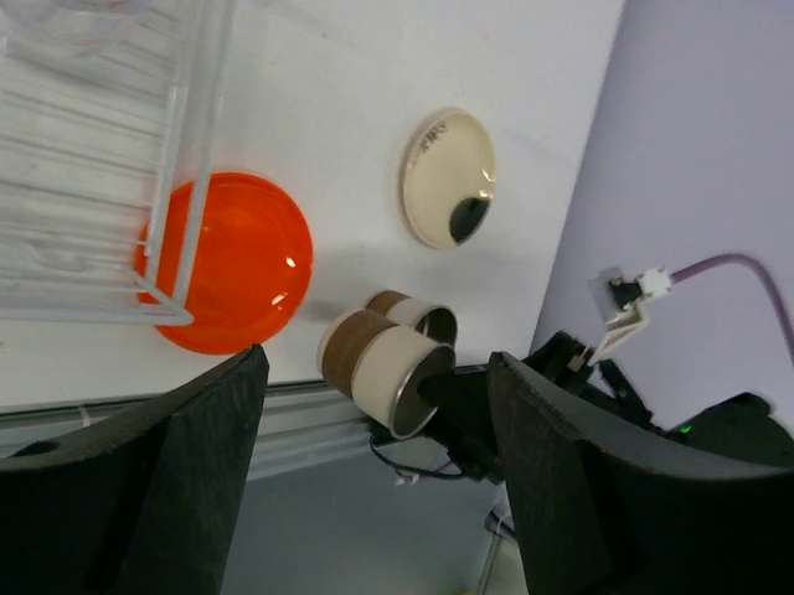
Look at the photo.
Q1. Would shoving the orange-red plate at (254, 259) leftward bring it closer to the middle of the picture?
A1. No.

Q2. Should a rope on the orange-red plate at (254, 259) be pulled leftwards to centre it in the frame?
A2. No.

